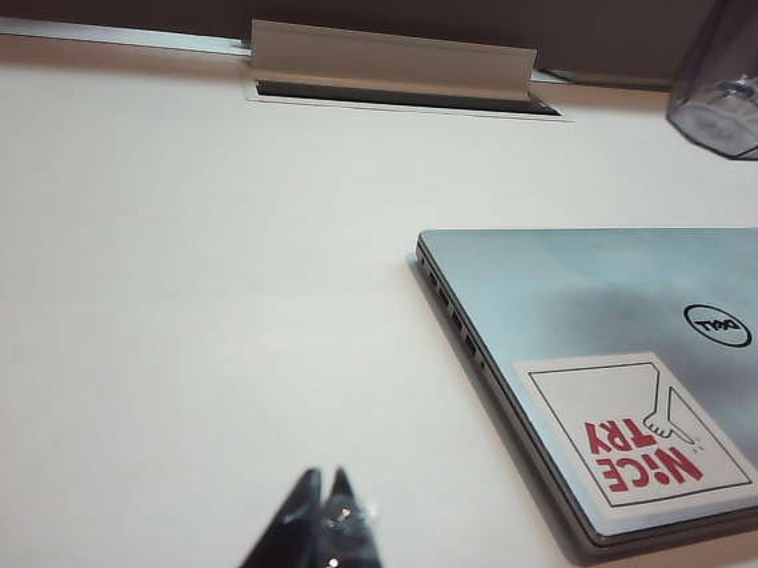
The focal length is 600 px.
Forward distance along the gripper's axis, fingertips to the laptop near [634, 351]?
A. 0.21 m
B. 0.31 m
A
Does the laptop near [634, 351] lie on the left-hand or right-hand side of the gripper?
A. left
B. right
B
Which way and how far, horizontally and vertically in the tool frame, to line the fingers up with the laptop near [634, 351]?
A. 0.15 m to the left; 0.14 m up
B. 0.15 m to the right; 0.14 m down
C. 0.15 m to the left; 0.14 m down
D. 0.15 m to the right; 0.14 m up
B
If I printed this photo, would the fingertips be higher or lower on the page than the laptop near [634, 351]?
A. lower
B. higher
A
